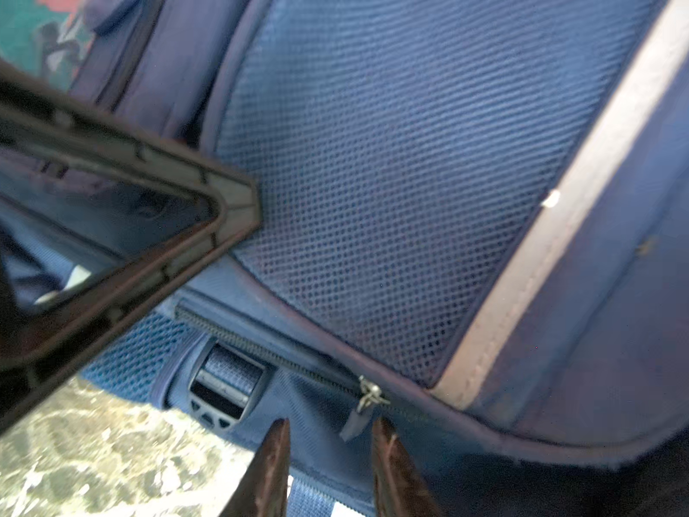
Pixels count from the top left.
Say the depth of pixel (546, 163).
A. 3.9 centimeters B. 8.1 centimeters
B
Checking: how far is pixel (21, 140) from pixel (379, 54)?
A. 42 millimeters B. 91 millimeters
B
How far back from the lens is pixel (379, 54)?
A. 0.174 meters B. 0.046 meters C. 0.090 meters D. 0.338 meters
C
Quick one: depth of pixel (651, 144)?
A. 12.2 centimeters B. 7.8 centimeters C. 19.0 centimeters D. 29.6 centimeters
B
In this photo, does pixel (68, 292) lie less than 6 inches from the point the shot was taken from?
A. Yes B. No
A
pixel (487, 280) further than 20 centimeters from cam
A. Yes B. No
B
